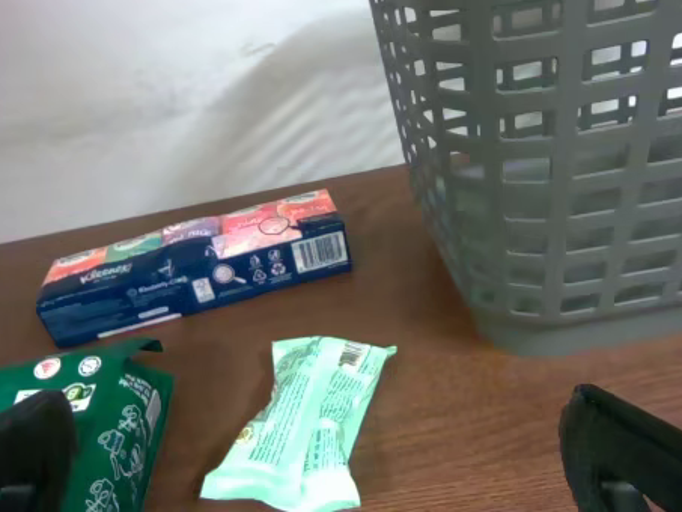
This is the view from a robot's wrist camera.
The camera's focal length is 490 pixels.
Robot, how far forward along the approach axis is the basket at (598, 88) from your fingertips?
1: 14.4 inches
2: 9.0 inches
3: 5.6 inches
3
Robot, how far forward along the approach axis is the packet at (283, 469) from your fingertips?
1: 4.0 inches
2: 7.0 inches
1
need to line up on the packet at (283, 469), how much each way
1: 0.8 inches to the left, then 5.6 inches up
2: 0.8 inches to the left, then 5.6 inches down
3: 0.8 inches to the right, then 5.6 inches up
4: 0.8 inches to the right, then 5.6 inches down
2
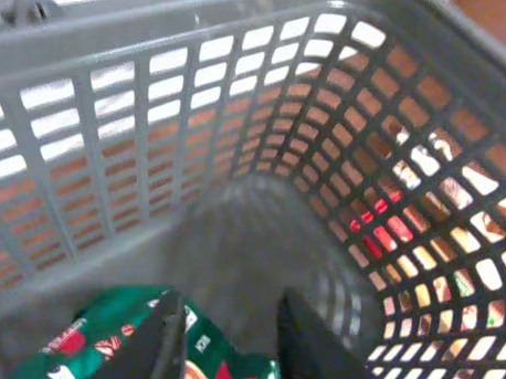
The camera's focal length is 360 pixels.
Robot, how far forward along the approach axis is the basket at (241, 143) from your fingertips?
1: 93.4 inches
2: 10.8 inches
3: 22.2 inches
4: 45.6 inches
2
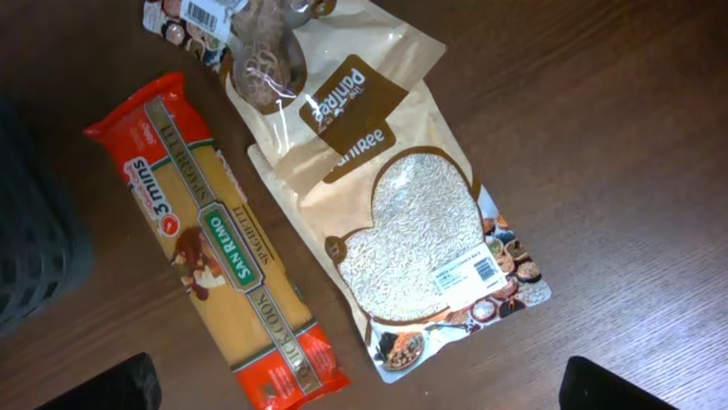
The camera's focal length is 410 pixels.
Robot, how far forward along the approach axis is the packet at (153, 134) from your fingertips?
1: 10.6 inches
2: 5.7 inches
1
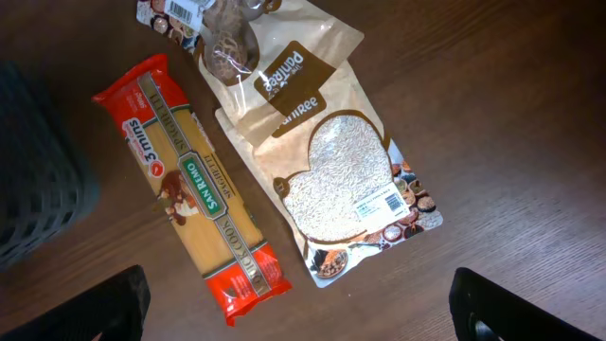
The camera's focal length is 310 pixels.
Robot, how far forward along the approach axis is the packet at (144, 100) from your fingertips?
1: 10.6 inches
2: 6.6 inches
1
